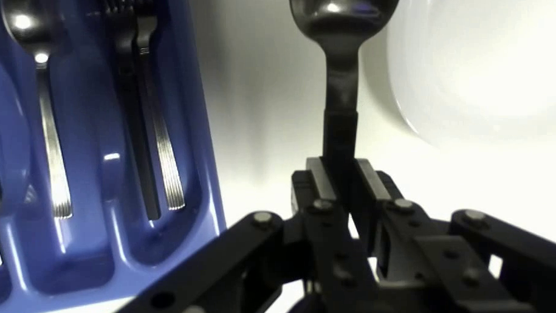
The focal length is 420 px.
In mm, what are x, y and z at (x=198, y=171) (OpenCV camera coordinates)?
(-55, 10, 286)

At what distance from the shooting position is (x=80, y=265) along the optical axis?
0.311 m

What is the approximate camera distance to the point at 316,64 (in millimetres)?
330

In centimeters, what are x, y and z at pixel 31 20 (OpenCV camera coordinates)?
(-16.9, -9.3, 27.4)

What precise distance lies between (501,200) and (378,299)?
0.335 meters

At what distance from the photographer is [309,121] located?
13.23 inches

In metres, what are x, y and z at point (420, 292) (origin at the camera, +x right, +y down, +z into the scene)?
(0.031, 0.030, 0.094)

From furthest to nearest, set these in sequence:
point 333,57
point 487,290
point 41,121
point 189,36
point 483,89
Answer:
point 483,89
point 41,121
point 189,36
point 333,57
point 487,290

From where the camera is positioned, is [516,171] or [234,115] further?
[516,171]

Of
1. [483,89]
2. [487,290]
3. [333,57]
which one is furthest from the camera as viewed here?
[483,89]

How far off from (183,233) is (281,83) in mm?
136

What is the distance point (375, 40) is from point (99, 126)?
0.735 ft

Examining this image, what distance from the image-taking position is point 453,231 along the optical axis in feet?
0.402

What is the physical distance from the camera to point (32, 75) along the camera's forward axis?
0.956ft

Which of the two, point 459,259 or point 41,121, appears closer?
point 459,259

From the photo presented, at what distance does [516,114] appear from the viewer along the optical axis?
1.171ft

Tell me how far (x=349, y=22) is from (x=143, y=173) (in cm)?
21.4

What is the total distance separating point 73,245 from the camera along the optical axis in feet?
1.043

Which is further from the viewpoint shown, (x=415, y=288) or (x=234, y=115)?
(x=234, y=115)

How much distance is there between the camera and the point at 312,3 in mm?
149

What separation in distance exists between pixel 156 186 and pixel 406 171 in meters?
0.205

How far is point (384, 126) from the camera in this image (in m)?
0.346
